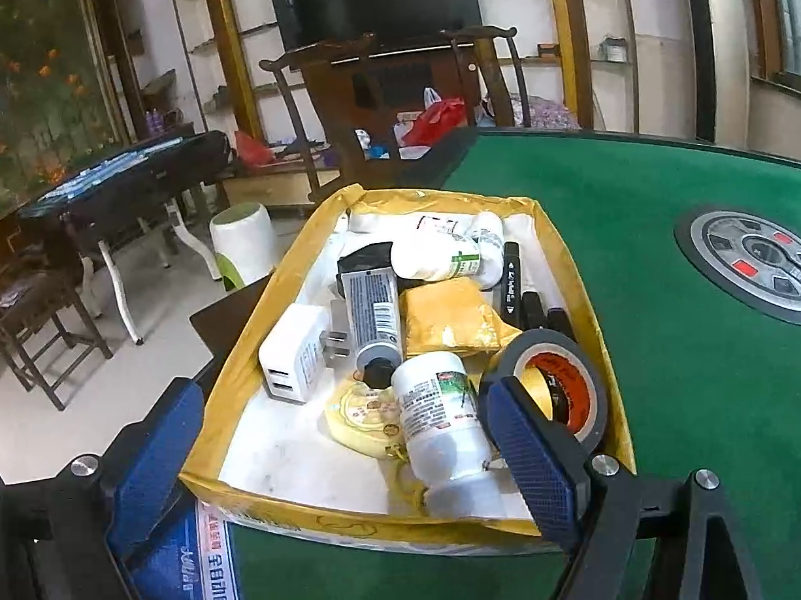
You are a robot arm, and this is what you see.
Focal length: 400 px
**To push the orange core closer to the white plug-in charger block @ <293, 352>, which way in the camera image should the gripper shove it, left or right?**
left

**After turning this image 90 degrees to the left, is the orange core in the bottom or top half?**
top

